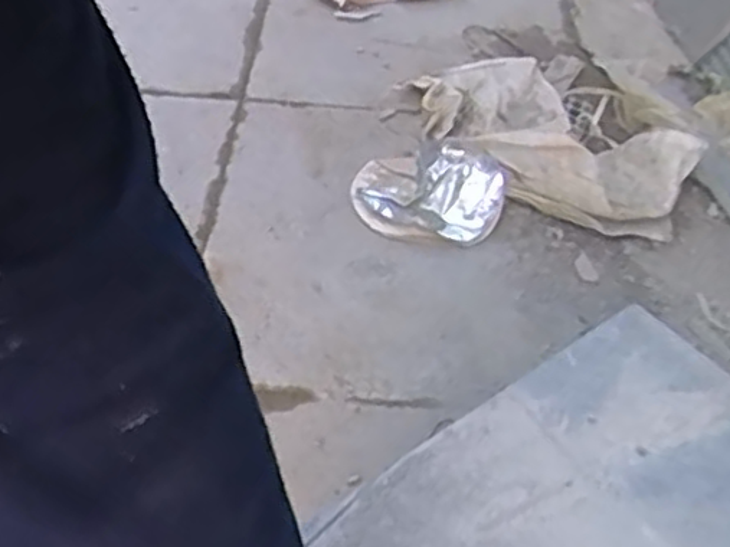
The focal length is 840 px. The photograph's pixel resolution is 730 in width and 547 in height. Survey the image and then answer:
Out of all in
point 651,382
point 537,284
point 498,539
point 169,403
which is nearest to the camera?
point 169,403

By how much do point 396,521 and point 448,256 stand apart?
25.37 inches

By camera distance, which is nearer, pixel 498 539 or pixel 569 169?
pixel 498 539

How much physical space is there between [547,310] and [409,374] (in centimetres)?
20.4

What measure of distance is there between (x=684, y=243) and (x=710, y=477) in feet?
2.08

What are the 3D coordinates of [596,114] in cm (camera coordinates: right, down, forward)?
(35.3, -24.2, 129.4)

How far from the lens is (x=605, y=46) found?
1476 mm

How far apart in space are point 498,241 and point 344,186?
239 millimetres

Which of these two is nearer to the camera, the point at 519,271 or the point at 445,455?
the point at 445,455

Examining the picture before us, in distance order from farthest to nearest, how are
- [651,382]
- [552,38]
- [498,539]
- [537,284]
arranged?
[552,38] > [537,284] > [651,382] > [498,539]

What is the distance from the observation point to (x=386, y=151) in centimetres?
129.0

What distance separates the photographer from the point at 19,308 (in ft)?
0.55

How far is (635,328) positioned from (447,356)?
0.41 meters

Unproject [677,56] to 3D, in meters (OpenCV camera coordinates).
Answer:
(0.499, -0.346, 1.362)

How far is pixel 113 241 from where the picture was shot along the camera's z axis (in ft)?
0.58

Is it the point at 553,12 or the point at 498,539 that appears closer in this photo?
the point at 498,539

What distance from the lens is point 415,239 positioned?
1.16 meters

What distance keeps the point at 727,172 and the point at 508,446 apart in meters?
0.81

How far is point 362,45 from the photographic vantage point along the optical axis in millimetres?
1491

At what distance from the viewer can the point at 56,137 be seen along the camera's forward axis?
16.9 cm

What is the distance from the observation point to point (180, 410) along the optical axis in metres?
0.19

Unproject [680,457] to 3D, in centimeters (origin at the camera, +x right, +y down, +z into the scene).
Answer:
(20.9, 12.2, 56.5)

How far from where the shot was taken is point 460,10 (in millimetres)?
1553
